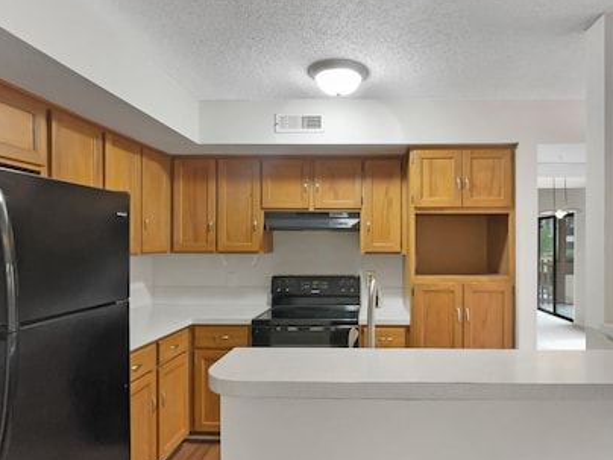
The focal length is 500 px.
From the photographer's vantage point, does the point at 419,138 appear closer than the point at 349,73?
No

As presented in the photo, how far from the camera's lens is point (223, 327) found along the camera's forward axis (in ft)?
12.1

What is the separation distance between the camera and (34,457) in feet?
5.72

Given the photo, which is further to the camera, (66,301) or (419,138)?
(419,138)

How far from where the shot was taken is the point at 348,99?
11.5ft

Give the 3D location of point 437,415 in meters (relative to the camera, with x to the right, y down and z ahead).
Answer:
(0.35, 0.50, 1.27)

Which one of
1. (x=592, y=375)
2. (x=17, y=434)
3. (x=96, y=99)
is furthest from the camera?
(x=96, y=99)

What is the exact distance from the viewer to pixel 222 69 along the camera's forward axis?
2.97 metres

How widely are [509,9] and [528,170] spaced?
1535mm

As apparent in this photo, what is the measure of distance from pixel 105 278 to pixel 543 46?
2.33m

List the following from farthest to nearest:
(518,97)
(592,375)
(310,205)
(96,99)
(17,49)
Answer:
(310,205) > (518,97) > (96,99) > (17,49) > (592,375)

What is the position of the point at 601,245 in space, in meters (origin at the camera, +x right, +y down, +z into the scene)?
(1.27, 0.06, 2.02)

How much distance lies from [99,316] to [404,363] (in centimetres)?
138

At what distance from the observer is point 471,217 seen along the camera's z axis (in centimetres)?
403

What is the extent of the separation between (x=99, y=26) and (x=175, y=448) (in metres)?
2.62

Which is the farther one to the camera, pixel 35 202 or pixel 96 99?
pixel 96 99

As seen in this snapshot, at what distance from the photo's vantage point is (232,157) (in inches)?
157

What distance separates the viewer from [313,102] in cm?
353

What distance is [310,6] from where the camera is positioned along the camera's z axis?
7.06 feet

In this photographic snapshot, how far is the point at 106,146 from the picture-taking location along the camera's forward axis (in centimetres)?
318

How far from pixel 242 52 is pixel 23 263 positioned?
153cm

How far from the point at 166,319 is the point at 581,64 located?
3147 mm

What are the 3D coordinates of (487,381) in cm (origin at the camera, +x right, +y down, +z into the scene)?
(45, 38, 117)
